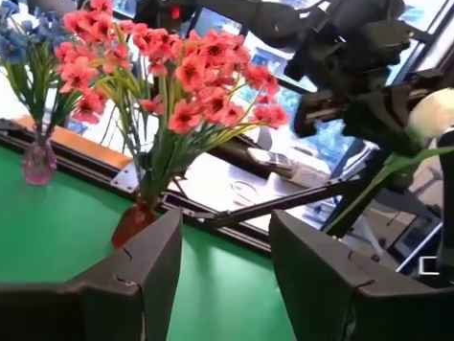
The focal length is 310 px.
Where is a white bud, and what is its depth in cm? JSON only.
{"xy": [434, 115], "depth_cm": 29.9}
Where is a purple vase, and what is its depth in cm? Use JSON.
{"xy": [39, 157], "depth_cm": 55.8}
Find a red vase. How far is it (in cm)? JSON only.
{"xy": [138, 217], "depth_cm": 49.0}
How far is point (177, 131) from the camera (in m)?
0.309
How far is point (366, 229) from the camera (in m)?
2.773
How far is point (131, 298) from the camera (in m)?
0.056
